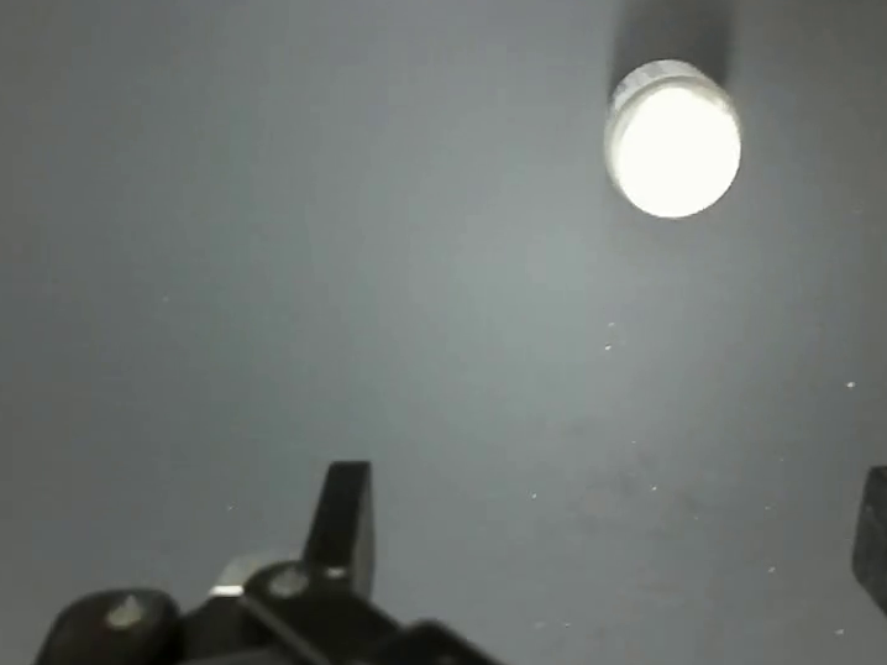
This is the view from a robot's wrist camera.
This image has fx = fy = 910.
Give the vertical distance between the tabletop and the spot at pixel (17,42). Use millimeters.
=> 0
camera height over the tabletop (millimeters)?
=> 440
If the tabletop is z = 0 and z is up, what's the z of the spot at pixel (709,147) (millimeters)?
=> 105
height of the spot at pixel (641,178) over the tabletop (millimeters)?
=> 105
